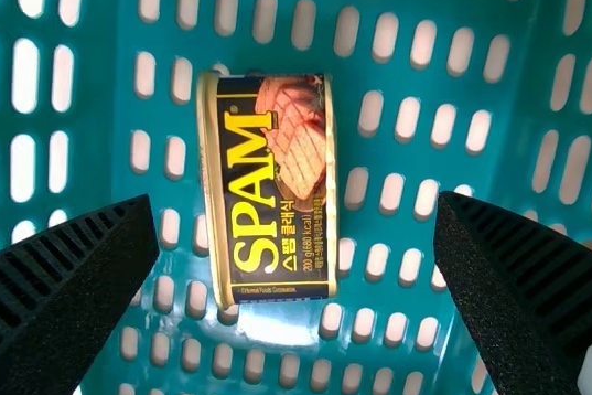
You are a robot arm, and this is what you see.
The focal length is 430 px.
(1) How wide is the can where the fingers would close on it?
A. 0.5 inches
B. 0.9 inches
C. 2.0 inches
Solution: C
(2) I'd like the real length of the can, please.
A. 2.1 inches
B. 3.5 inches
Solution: B
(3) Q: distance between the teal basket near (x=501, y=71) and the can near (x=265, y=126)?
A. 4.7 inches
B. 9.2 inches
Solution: A
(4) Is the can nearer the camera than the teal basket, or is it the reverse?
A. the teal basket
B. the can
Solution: B
